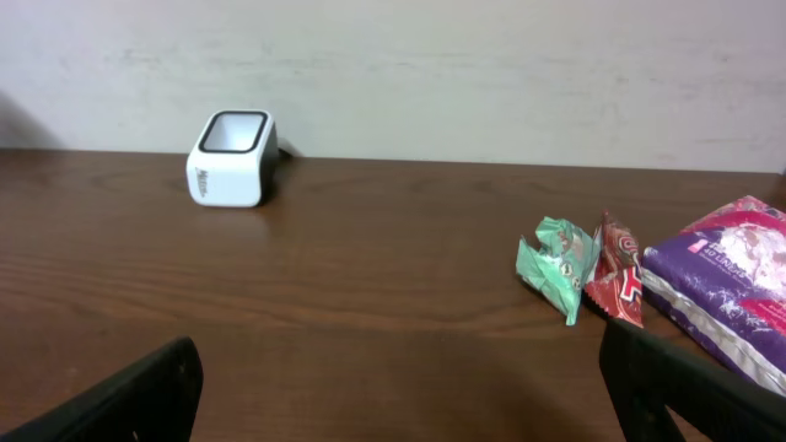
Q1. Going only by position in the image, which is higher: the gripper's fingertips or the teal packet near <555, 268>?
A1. the teal packet near <555, 268>

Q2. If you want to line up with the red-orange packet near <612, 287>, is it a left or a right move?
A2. right

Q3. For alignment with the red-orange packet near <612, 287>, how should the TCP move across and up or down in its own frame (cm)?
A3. right 17.4, down 10.8

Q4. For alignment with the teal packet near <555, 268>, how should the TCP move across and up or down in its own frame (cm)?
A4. right 13.5, down 10.0

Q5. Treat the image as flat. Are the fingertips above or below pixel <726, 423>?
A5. above

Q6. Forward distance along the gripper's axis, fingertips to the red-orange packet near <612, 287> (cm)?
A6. 19.1

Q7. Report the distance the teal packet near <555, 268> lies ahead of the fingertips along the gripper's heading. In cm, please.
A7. 20.9

